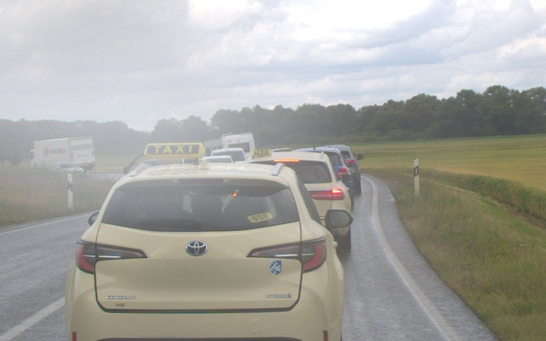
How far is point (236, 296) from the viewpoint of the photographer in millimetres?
8767

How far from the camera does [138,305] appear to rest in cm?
874

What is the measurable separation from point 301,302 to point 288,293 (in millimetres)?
89

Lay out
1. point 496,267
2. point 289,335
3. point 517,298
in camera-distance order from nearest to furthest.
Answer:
point 289,335 < point 517,298 < point 496,267

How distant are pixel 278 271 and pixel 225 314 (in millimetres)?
390

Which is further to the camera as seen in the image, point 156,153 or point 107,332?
point 156,153

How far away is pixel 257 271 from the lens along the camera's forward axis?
872 cm

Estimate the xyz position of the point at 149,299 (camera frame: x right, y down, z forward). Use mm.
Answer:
(-716, 744, 8755)

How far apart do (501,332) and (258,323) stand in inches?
181

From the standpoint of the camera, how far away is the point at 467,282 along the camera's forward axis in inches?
680

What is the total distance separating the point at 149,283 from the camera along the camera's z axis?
8.76 meters

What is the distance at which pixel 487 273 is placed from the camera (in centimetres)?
1831

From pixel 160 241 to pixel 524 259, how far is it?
12057 millimetres

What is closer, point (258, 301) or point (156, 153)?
point (258, 301)

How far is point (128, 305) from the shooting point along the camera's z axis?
876 centimetres

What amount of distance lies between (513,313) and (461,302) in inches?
53.0

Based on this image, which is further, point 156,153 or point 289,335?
point 156,153

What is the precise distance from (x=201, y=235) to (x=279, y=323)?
0.68 metres

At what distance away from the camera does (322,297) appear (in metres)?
8.77

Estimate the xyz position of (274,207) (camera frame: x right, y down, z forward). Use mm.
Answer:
(8, 228, 9431)

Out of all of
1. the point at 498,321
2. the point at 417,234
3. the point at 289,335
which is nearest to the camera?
the point at 289,335

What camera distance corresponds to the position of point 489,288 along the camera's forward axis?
16596 millimetres

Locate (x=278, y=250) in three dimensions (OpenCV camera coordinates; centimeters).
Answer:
(3, 46, 879)
